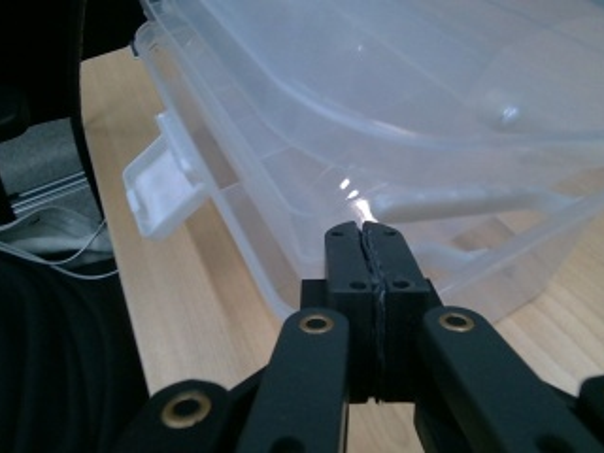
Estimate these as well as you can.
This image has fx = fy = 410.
If you stretched a string from pixel x=419, y=391 straight to the latch at pixel x=159, y=189, how long would it be in millimetres? Leave out the unit. -> 226
Tell which is farther away: the latch at pixel x=159, y=189 or pixel x=419, y=391. -> latch at pixel x=159, y=189
How far back from the lens is pixel x=25, y=352 in millimetres? Leave out the unit. -> 255
Let me know the depth of pixel x=31, y=429. Report lengths in millimetres. Leave out the unit. -> 226
hey which is further back, pixel x=272, y=342 or pixel x=421, y=365 -> pixel x=272, y=342
If I'm looking through this camera, how far away is pixel x=170, y=170 in millimetres? Leave out the unit. -> 265
